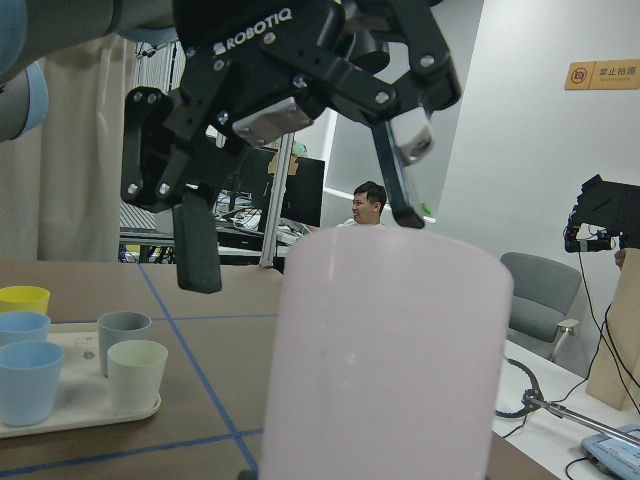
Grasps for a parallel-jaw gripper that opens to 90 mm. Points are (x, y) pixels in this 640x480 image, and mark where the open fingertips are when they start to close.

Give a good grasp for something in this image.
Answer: [[100, 371], [170, 372]]

